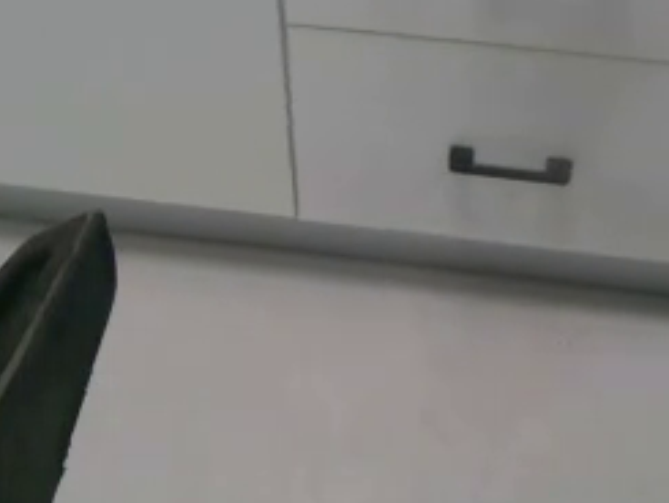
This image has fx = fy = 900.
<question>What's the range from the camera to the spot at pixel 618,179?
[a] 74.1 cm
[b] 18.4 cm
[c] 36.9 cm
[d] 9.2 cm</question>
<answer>a</answer>
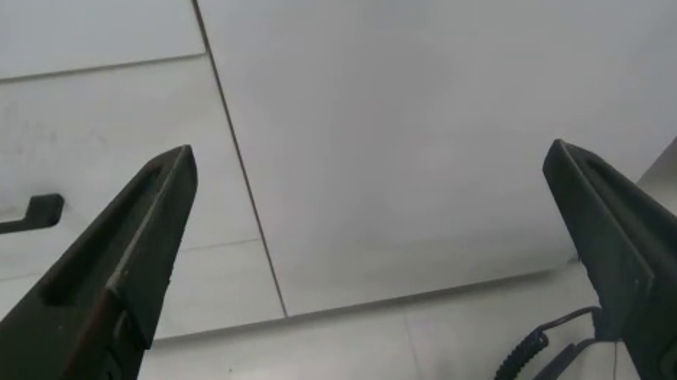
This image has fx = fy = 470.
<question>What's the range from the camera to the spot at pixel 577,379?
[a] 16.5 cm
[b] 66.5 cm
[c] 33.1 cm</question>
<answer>b</answer>
